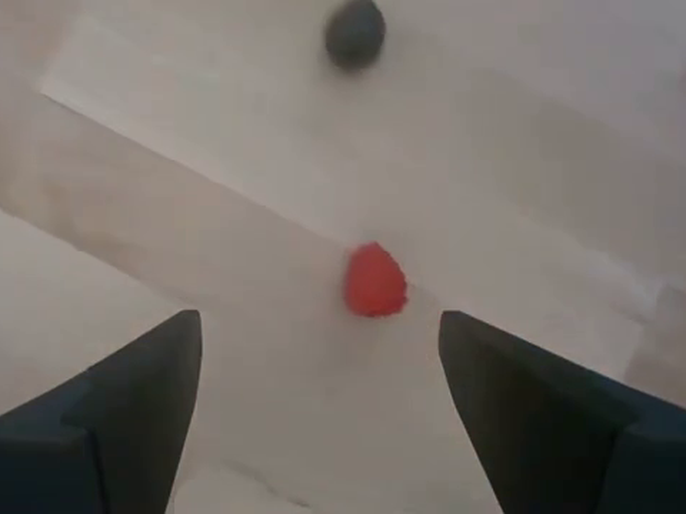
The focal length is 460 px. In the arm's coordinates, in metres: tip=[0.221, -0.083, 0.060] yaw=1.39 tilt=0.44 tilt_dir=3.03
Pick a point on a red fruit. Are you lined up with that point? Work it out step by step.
Red fruit: at (375, 280)
Where the gripper would land: (320, 320)
Error right in the picture ≈ 0.020 m
Error up in the picture ≈ 0.015 m
Picture right, in the arm's axes = (cos(yaw), sin(yaw)) = (cos(1.39), sin(1.39)) = (0.180, 0.984)
Picture up, in the arm's axes = (-sin(yaw), cos(yaw)) = (-0.984, 0.180)
Move = error right · picture right + error up · picture up = 0.020 · (0.180, 0.984) + 0.015 · (-0.984, 0.180) = (-0.011, 0.022) m
Goal = tip + move = (0.221, -0.083) + (-0.011, 0.022) = (0.210, -0.061) m
Distance to move = √((-0.011)² + 0.022²) = 0.025 m
Lined up (within 0.02 m)? 0.025 ≥ 0.02, so no
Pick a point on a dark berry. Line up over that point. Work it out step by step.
Dark berry: at (353, 33)
Where the gripper would land: (320, 320)
Error right in the picture ≈ 0.013 m
Error up in the picture ≈ 0.112 m
Picture right, in the arm's axes = (cos(yaw), sin(yaw)) = (cos(1.39), sin(1.39)) = (0.180, 0.984)
Picture up, in the arm's axes = (-sin(yaw), cos(yaw)) = (-0.984, 0.180)
Move = error right · picture right + error up · picture up = 0.013 · (0.180, 0.984) + 0.112 · (-0.984, 0.180) = (-0.108, 0.033) m
Goal = tip + move = (0.221, -0.083) + (-0.108, 0.033) = (0.113, -0.050) m
Distance to move = √((-0.108)² + 0.033²) = 0.113 m
Lined up to begin with (within 0.02 m)? 0.113 ≥ 0.02, so no
